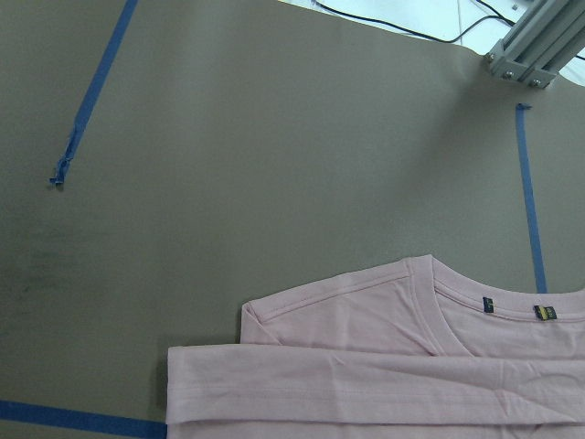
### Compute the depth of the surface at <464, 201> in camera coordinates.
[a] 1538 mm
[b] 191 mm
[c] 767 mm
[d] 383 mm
d

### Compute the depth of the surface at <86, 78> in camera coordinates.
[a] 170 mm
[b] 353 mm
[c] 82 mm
b

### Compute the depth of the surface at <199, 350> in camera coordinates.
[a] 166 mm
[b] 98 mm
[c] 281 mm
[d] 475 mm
c

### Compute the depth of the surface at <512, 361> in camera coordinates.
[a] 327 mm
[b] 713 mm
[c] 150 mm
a

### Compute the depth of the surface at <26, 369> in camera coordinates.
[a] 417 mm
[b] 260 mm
b

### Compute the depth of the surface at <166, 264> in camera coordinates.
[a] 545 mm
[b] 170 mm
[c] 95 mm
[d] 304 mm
d

